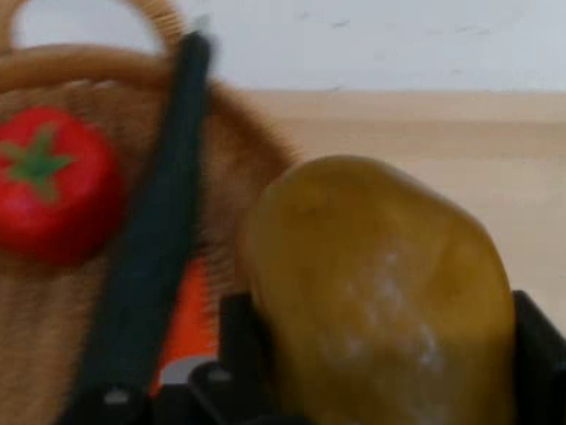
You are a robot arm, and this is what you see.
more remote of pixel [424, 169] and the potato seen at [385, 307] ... pixel [424, 169]
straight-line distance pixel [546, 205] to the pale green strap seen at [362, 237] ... not in frame
